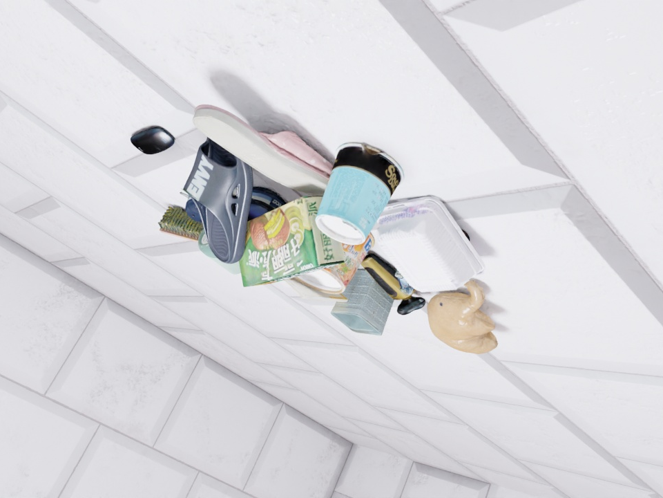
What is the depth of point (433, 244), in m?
0.991
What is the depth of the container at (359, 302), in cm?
131.8
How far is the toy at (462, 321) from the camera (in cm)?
123.1
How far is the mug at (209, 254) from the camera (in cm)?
138.8
